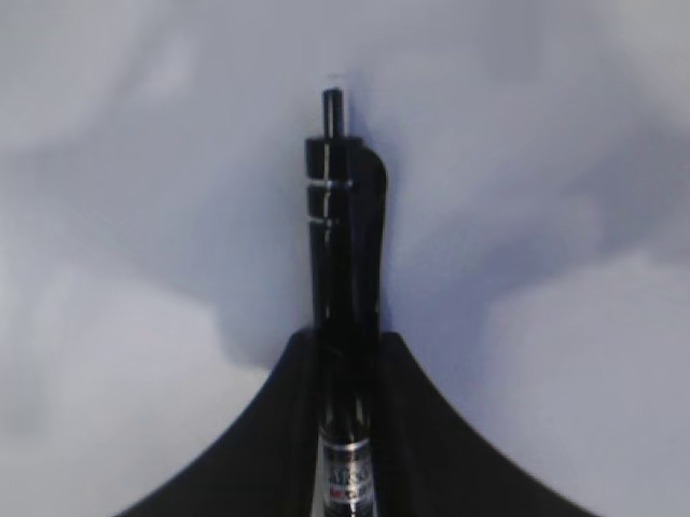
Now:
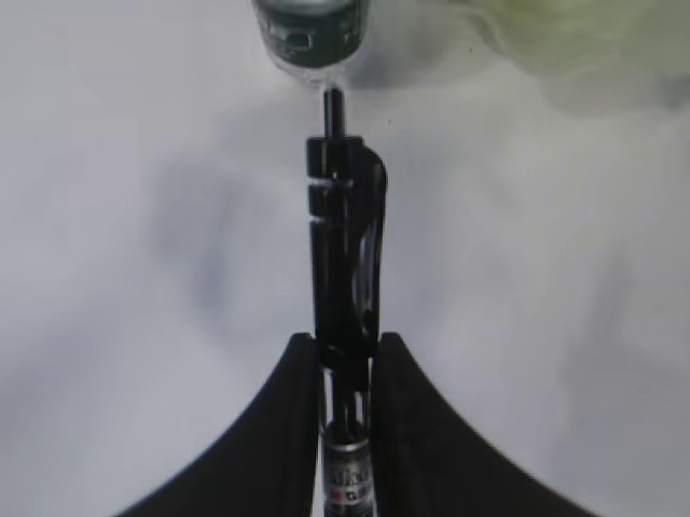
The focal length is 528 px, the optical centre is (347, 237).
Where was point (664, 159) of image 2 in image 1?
out of view
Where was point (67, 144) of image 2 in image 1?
out of view
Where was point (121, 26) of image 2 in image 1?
out of view
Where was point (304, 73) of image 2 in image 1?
out of view
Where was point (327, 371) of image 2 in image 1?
moved
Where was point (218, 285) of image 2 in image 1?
out of view
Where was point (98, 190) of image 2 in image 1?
out of view
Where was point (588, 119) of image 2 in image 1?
out of view
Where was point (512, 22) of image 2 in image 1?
out of view
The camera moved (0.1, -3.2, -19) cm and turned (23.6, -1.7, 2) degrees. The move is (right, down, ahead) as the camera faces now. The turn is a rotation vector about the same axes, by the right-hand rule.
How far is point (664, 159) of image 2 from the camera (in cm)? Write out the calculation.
In image 1: out of view, so can't triangulate
Depth ≈ 31.0 cm
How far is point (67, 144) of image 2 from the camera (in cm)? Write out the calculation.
In image 1: out of view, so can't triangulate
Depth ≈ 31.4 cm
